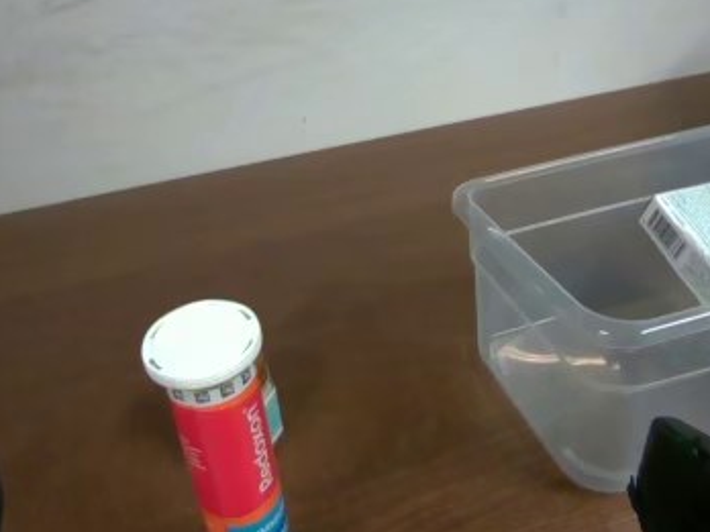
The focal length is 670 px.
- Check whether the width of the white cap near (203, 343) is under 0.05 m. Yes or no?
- Yes
